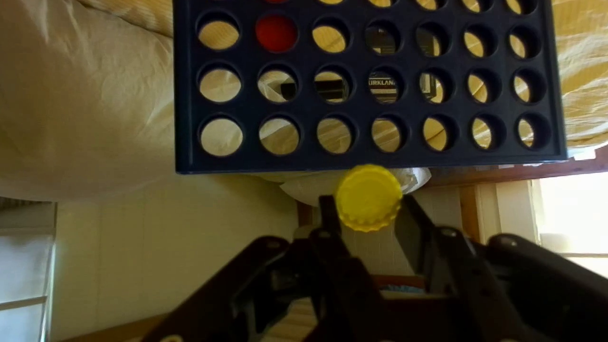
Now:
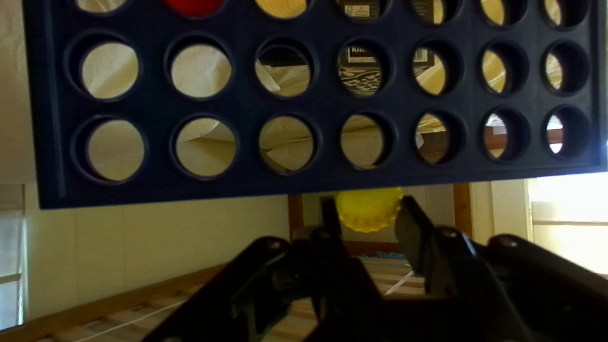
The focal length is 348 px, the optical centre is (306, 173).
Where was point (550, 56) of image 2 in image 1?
[517, 78]
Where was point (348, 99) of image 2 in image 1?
[375, 105]
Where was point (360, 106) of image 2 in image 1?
[384, 110]
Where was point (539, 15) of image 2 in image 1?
[506, 49]
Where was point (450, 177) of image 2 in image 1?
[450, 160]
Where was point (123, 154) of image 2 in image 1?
[167, 173]
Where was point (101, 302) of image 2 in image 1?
[119, 328]
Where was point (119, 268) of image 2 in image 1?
[137, 295]
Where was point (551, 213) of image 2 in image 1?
[563, 245]
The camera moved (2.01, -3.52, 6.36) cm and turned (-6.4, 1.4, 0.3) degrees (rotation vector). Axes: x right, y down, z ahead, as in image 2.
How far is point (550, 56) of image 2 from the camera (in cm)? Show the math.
Same point in image 1: (517, 78)
Lens distortion: small
Corrected for the turn = (517, 78) rotated by (6.4, -1.4, -0.3) degrees = (513, 35)
Parallax in x = 513 - 550 = -37 px
Pixels from centre = 513 - 306 = 207 px
Depth = (focal length × move right - pixels from centre × move ahead) / parallax = (348 × 2.01 - 207 × 6.36) / (-37) = (699.48 - 1316.52) / (-37) = -617.04 / (-37) = 16.7 cm
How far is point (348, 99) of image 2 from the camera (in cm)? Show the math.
Same point in image 1: (375, 105)
Lens distortion: small
Corrected for the turn = (375, 105) rotated by (6.4, -1.4, -0.3) degrees = (368, 64)
Parallax in y = 64 - 99 = -35 px
Pixels from centre = 64 - 173 = -109 px
Depth = (focal length × move down - pixels from centre × move ahead) / parallax = (348 × (-3.52) - (-109) × 6.36) / (-35) = (-1224.96 - (-693.24)) / (-35) = -531.72 / (-35) = 15.2 cm
